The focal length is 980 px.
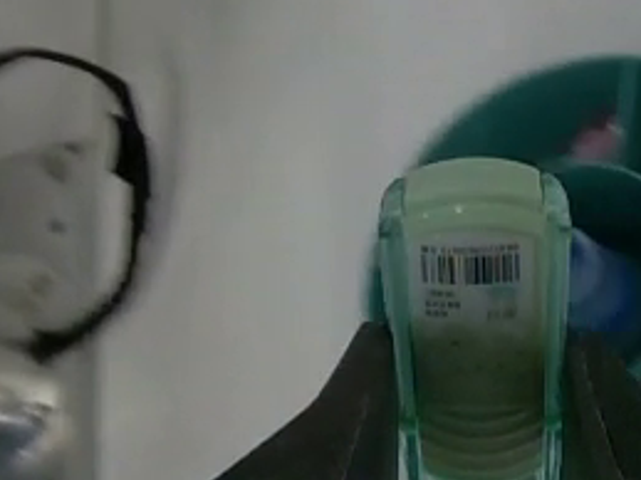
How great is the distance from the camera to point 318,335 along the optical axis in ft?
1.388

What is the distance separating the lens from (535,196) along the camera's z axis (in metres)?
0.129

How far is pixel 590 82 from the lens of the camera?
30.9cm

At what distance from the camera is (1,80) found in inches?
21.37

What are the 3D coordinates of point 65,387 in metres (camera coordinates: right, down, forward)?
(-0.111, 0.065, 0.464)

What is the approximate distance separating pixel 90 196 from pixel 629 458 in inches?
16.98

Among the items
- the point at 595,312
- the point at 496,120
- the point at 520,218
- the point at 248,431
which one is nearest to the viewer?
the point at 520,218

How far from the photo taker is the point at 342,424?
103mm

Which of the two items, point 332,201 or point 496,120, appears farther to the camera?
point 332,201

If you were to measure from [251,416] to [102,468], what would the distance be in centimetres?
7.5

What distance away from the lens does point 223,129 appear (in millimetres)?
476

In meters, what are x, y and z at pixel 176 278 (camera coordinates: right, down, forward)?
(-0.063, 0.017, 0.465)

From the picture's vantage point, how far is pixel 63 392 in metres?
0.462

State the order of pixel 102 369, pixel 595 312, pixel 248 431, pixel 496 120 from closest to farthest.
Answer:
pixel 595 312 → pixel 496 120 → pixel 248 431 → pixel 102 369

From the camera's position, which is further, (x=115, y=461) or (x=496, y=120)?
(x=115, y=461)

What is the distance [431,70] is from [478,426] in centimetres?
30.7

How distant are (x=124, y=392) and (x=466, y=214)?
35.4 centimetres

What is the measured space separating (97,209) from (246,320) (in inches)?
4.05

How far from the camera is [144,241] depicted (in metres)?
0.479

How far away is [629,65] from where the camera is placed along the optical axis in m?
0.291

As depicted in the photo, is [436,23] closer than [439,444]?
No

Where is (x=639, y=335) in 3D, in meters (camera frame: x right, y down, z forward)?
(0.086, 0.026, 0.253)

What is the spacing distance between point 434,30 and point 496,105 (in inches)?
5.14
